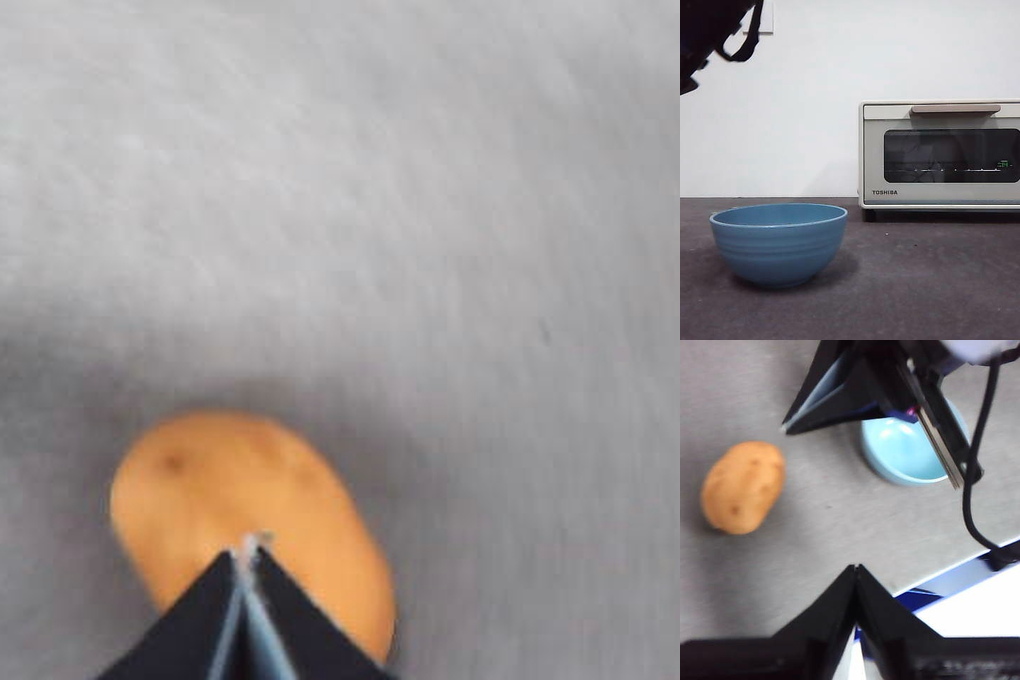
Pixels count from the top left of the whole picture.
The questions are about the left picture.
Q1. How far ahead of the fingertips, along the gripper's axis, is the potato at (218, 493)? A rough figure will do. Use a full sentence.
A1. The gripper's remaining advance to be level with the potato at (218, 493) is 3 inches.

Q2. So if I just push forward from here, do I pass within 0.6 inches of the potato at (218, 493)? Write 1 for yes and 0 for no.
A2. 0

